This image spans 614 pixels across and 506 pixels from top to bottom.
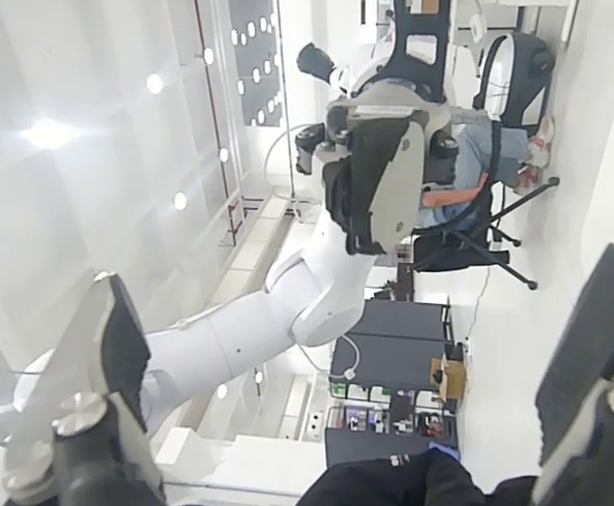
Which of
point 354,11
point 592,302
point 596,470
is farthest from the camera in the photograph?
point 354,11

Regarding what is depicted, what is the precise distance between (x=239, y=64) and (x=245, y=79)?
0.674 feet

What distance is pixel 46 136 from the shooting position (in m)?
4.236

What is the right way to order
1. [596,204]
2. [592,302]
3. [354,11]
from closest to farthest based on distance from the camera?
[592,302] < [596,204] < [354,11]

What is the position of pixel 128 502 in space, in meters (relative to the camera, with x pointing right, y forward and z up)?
(-0.025, 0.070, -0.036)

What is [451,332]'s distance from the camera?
500.4cm

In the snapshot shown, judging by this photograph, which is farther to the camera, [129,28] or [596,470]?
[129,28]

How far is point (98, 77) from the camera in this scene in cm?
472.4

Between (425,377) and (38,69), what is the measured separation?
4.553 meters

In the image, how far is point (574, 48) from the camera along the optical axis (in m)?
2.231

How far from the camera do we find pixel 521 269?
3.005 m

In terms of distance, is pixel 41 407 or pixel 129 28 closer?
pixel 41 407

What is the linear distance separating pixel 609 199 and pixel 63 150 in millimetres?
4725

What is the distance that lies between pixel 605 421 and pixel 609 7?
2.499m

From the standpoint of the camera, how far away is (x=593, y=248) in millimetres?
498

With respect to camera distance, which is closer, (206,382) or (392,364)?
(206,382)

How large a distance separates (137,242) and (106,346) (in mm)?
5316

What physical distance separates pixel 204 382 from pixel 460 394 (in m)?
4.425

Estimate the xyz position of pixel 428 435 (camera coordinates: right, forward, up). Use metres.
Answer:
(1.309, 4.798, -1.925)

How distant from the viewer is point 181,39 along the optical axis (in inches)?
227.76

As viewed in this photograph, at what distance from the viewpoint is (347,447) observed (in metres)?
4.766

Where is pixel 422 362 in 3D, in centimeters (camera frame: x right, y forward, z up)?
(122.2, 467.5, -112.7)

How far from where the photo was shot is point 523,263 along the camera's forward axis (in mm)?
2968
